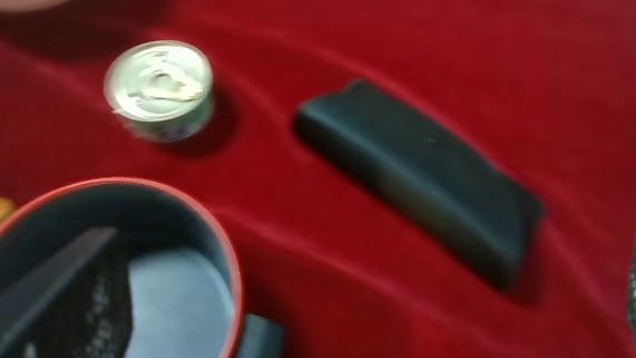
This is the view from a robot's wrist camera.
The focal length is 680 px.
will need to grip the small tin can at (159, 81), how wide is it
Use centimetres. 6.9 cm
Estimate the distance between the camera and the small tin can at (159, 81). Use centimetres. 46.7 cm
